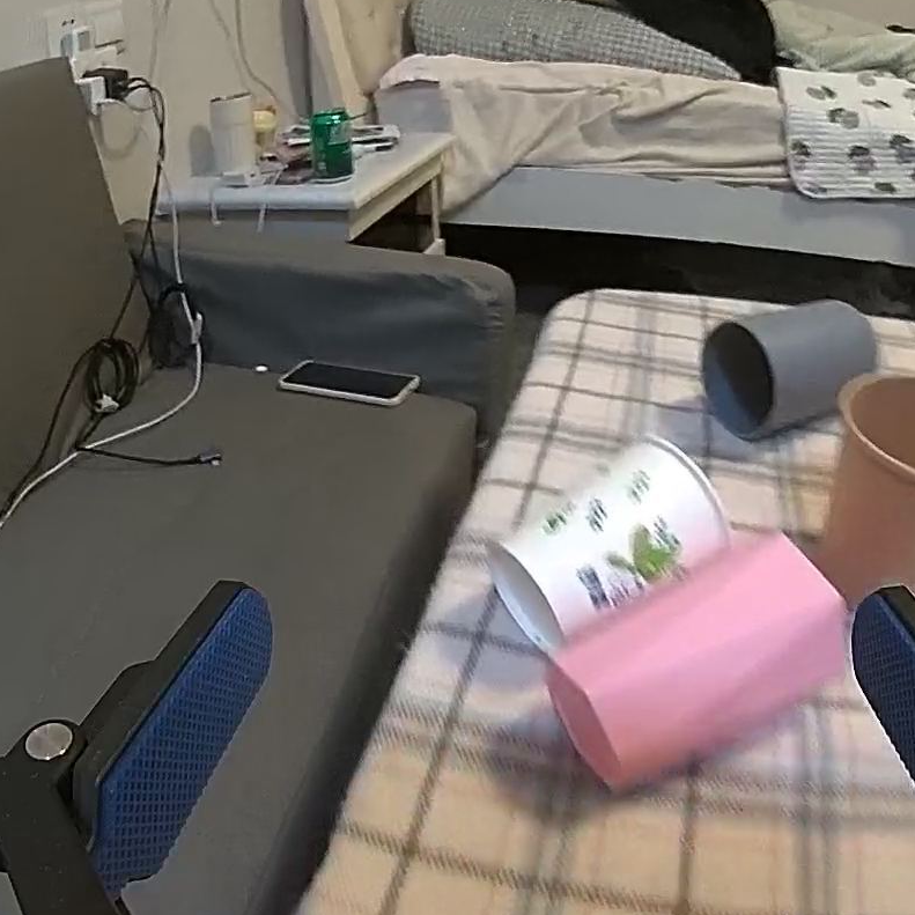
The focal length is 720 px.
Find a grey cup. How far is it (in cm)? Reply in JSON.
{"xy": [789, 367], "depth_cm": 39.1}
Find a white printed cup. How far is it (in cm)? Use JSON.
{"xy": [615, 540], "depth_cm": 26.7}
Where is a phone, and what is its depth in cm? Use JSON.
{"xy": [349, 384], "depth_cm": 84.0}
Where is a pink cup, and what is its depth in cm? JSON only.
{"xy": [696, 662], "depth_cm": 21.7}
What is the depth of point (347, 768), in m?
0.448
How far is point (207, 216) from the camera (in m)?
1.047
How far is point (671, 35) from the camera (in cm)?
149.6
